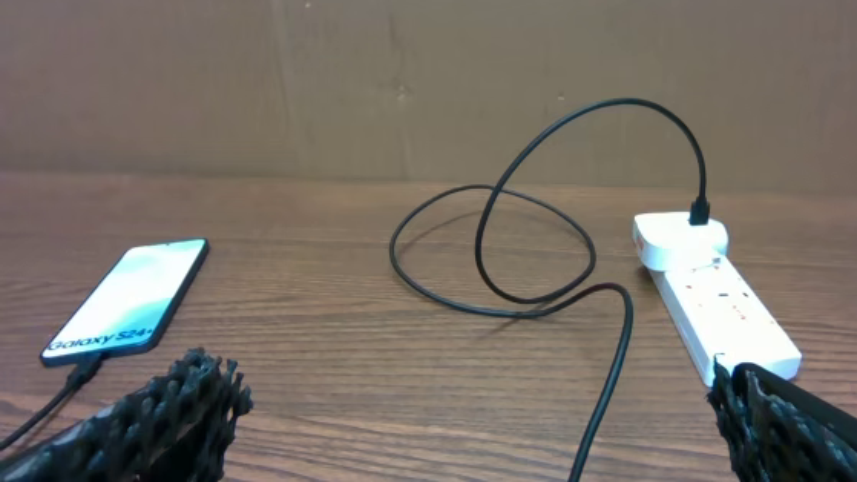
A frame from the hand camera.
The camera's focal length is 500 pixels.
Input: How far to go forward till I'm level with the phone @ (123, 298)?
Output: 0.267 m
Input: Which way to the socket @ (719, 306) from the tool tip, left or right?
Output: Right
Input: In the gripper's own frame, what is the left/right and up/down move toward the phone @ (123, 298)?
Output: Left: 0.304 m, down: 0.171 m
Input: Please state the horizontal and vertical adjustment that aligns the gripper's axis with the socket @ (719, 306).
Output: Right: 0.169 m, down: 0.147 m
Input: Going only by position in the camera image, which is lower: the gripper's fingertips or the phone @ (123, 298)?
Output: The gripper's fingertips
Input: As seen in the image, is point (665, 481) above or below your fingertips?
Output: Below
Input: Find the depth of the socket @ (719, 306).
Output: 0.361 m
